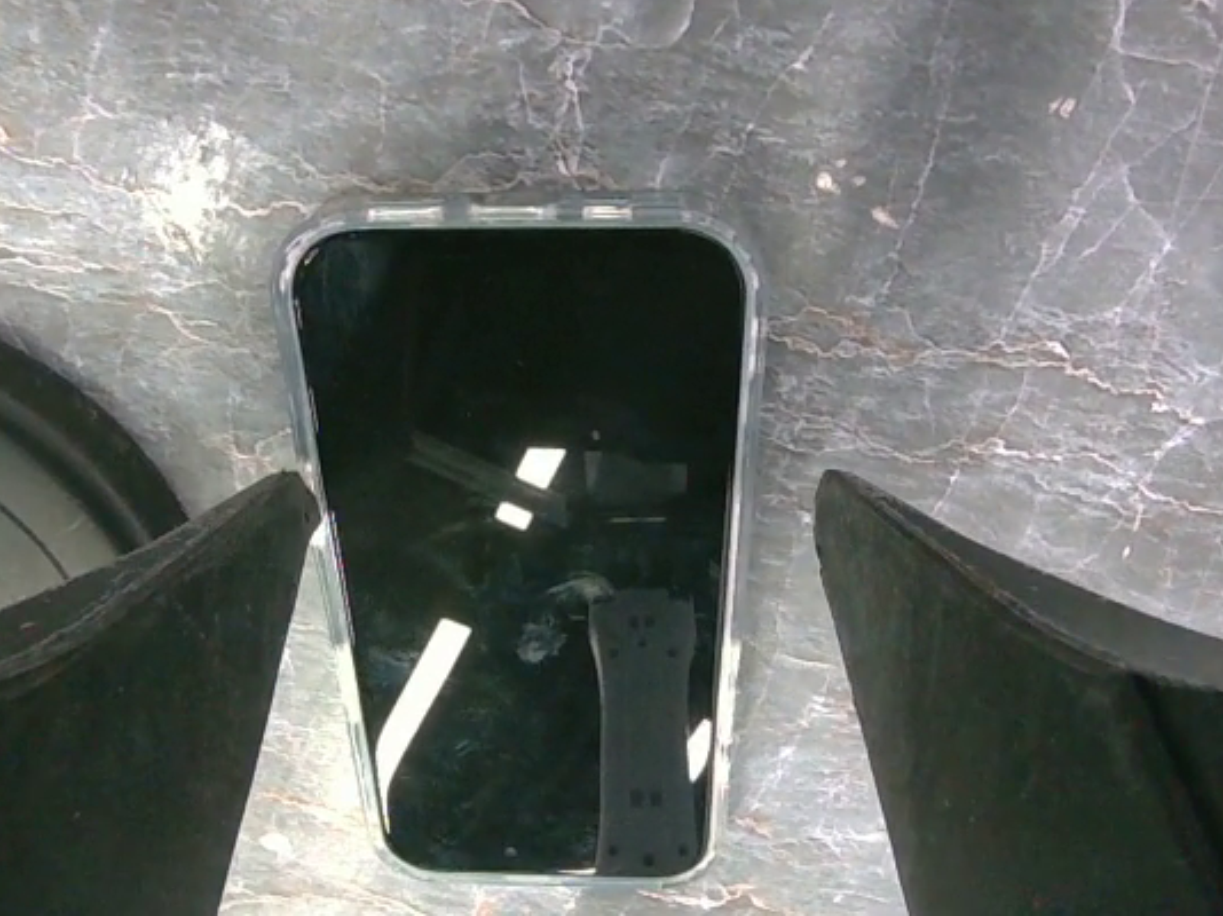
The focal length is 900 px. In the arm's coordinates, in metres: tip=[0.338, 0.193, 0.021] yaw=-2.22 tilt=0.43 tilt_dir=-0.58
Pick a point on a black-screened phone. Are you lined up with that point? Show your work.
Black-screened phone: at (518, 550)
Going straight down, the gripper lands at: (561, 473)
Error right in the picture ≈ -0.007 m
Error up in the picture ≈ -0.017 m
Picture right, in the arm's axes = (cos(yaw), sin(yaw)) = (cos(-2.22), sin(-2.22)) = (-0.605, -0.797)
Picture up, in the arm's axes = (-sin(yaw), cos(yaw)) = (0.797, -0.605)
Move = error right × picture right + error up × picture up = -0.007 × (-0.605, -0.797) + (-0.017) × (0.797, -0.605) = (-0.009, 0.016) m
Goal = tip + move = (0.338, 0.193) + (-0.009, 0.016) = (0.329, 0.209) m
Distance to move = √((-0.009)² + 0.016²) = 0.018 m
Lined up (within 0.02 m)? 0.018 < 0.02, so yes
